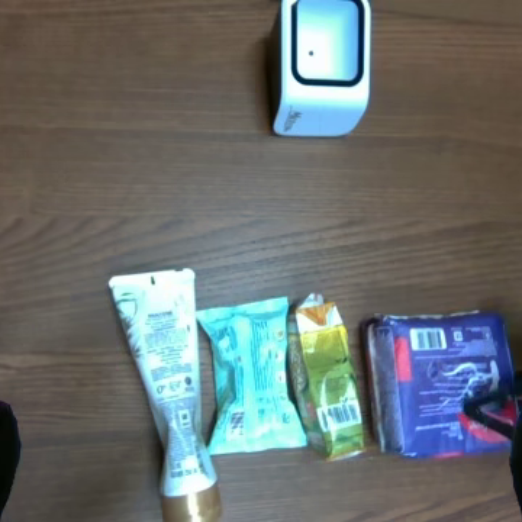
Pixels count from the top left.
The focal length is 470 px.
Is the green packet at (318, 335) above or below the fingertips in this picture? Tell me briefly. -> The green packet at (318, 335) appears above the fingertips in the picture.
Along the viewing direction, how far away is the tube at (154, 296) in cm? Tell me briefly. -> Looks like 41.4 cm.
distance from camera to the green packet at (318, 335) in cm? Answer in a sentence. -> Its depth is about 42.0 cm.
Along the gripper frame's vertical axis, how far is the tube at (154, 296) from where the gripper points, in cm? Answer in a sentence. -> The TCP, moving up or down in the gripper's frame to center on the tube at (154, 296), needs to go 13.7 cm down.
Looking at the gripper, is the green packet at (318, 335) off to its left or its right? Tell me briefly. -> Right for the green packet at (318, 335).
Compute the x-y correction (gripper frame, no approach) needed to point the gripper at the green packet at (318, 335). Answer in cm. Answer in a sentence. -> You'd move 5.4 cm to the right and 17.1 cm down.
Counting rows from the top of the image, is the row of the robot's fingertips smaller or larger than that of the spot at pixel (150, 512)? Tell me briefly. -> The row number is smaller for the robot's fingertips.
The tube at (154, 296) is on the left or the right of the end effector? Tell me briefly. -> Confirmed: left.
